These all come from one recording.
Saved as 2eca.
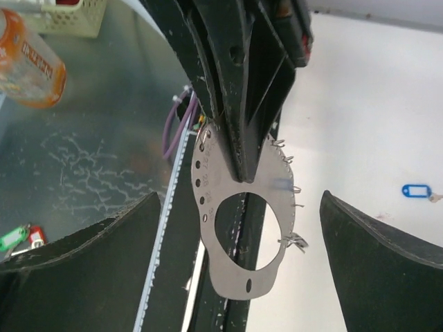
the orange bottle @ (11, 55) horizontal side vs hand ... left
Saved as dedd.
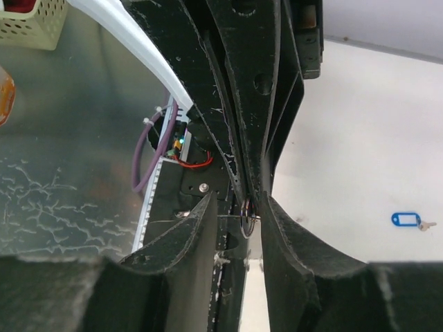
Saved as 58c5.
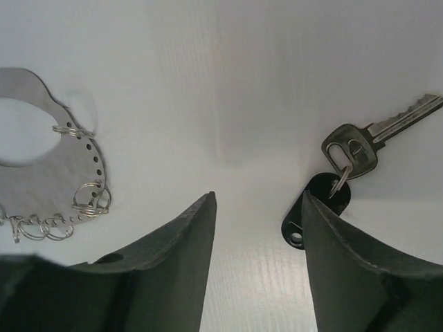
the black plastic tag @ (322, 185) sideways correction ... right by 3.2 cm
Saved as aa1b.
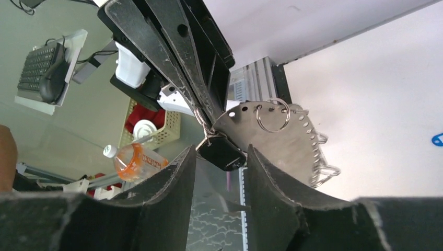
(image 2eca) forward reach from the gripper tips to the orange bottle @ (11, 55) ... 29.8 cm
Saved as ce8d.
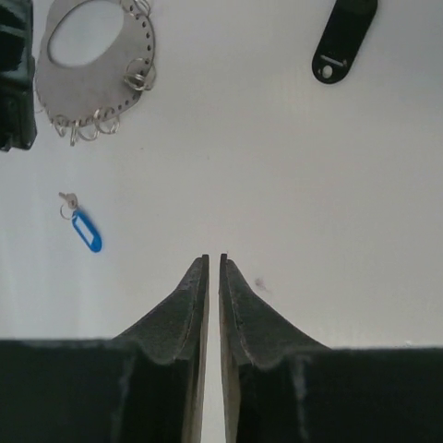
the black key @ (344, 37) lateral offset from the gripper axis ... right by 6.7 cm
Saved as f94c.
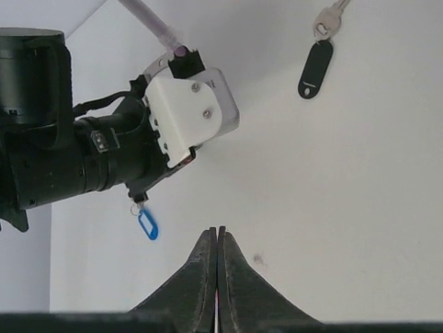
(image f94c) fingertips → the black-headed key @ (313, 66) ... 23.2 cm
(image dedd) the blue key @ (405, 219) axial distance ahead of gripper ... 15.2 cm
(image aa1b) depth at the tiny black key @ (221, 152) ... 15.5 cm
